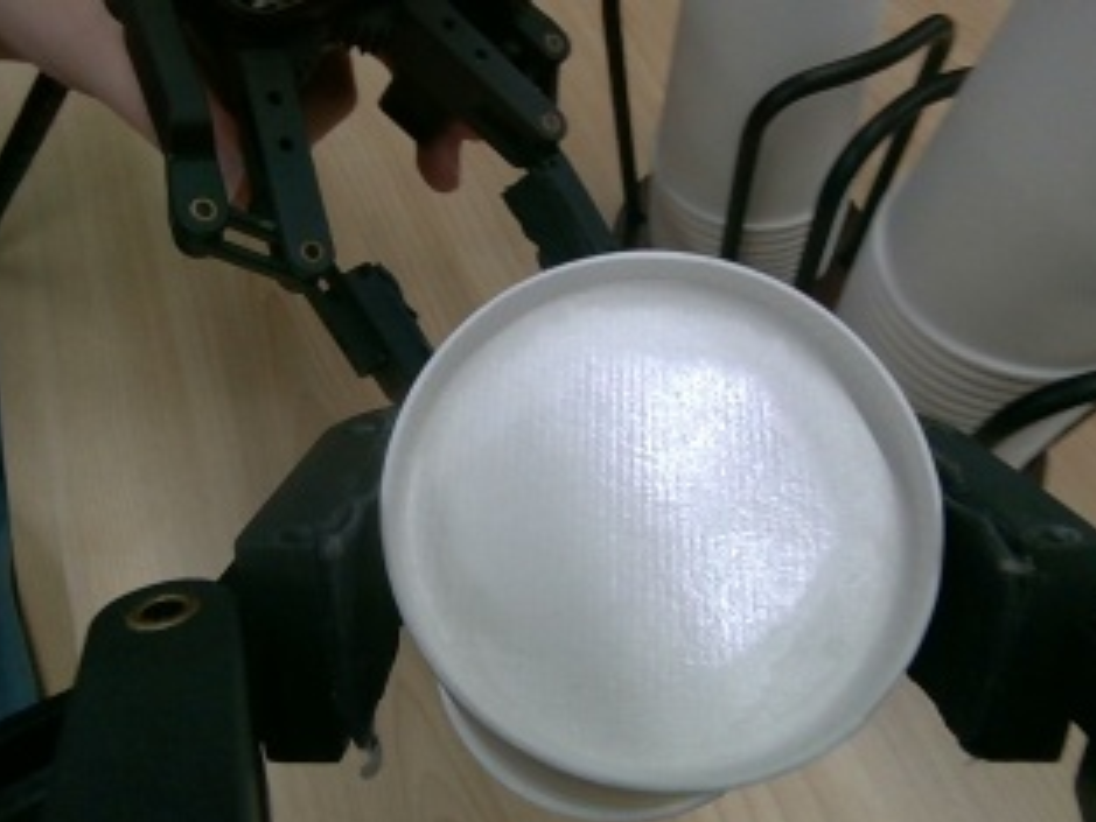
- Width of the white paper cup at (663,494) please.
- 5.5 centimetres
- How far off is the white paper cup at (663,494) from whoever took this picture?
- 7.9 centimetres
